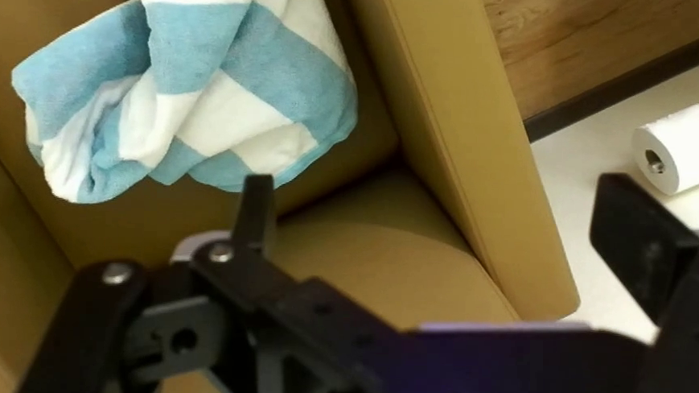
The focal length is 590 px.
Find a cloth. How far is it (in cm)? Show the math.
Position in the image: (212, 60)
Endpoints: (19, 98), (340, 43)
Apparent size = √((340 - 19)² + (98 - 43)²) = 326 px
Physical size ≈ 38.9 cm
Depth = focal length × physical size / apparent size = 590 × 38.9 / 326 = 70.4 cm
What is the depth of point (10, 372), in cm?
67.5
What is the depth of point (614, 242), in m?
0.15
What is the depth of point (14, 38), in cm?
78.7
